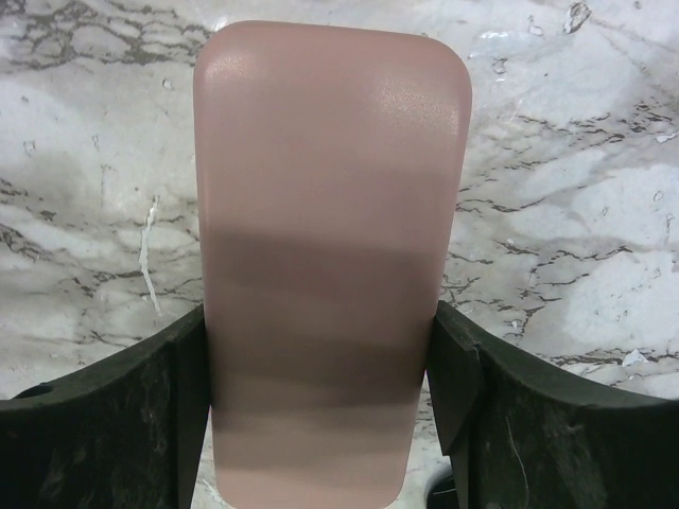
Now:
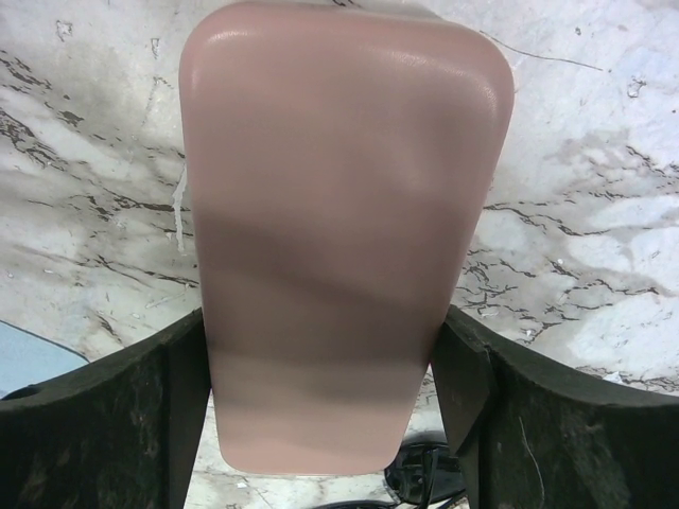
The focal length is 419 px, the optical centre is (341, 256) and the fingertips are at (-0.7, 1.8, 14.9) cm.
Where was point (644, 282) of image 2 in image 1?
[610, 243]
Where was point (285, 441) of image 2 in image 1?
[282, 477]
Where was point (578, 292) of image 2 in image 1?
[545, 268]
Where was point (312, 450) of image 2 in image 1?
[312, 483]
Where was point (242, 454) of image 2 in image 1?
[238, 489]
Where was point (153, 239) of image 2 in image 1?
[132, 305]
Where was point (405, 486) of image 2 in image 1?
out of view
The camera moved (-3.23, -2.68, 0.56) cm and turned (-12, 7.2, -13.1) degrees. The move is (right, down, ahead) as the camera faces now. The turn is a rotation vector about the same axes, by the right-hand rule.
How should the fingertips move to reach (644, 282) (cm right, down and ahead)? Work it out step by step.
In image 1: (610, 243)
Lens distortion: small
Without the rotation = (610, 243) rotated by (12, -7.2, 13.1) degrees = (550, 211)
Shift in x = 550 - 644 = -94 px
Pixels from centre = 550 - 341 = 209 px
Depth = (focal length · move right - pixels from centre · move ahead) / shift = (419 · (-3.23) - 209 · 0.56) / (-94) = (-1353.37 - 117.04) / (-94) = -1470.41 / (-94) = 15.6 cm
Right of the camera = (x - centre x) · depth / focal length = (644 - 341) · 15.6 / 419 = 11.3 cm
Down from the camera = (y - centre y) · depth / focal length = (282 - 256) · 15.6 / 419 = 1.0 cm
Offset = (right, down, depth) - fingertips = (11.3, 1.0, 15.6) - (-0.7, 1.8, 14.9) = (12.0, -0.8, 0.7) cm
Between the fingers? no
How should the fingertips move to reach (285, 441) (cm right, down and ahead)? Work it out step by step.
In image 1: (282, 477)
Lens distortion: small
Without the rotation = (282, 477) rotated by (12, -7.2, 13.1) degrees = (197, 357)
Shift in x = 197 - 285 = -88 px
Pixels from centre = 197 - 341 = -144 px
Depth = (focal length · move right - pixels from centre · move ahead) / shift = (419 · (-3.23) - (-144) · 0.56) / (-88) = (-1353.37 - (-80.64)) / (-88) = -1272.73 / (-88) = 14.5 cm
Right of the camera = (x - centre x) · depth / focal length = (285 - 341) · 14.5 / 419 = -1.9 cm
Down from the camera = (y - centre y) · depth / focal length = (441 - 256) · 14.5 / 419 = 6.4 cm
Offset = (right, down, depth) - fingertips = (-1.9, 6.4, 14.5) - (-0.7, 1.8, 14.9) = (-1.2, 4.6, -0.4) cm
Between the fingers? no
